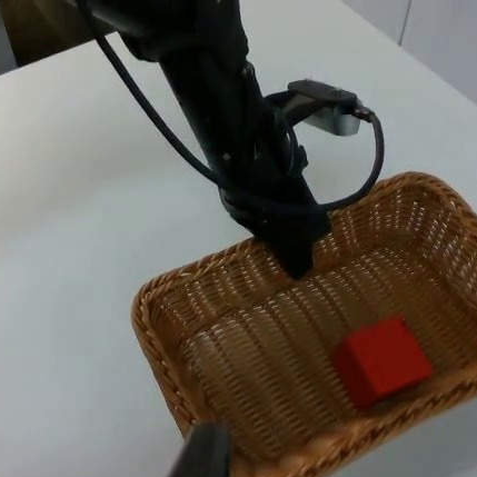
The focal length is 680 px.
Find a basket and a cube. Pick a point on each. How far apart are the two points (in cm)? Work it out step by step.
Basket: pixel (149, 328), depth ≈ 50.9 cm
Cube: pixel (381, 359), depth ≈ 50.0 cm
Difference in the image plane ≈ 17.4 cm
Depth difference = 50.9 - 50.0 = 0.9 cm
Straight-line distance = √(difference in the image plane² + depth difference²) = √(17.4² + 0.9²) = 17.4 cm
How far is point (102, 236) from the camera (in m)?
0.651
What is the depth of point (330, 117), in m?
0.503
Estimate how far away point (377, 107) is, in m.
0.754
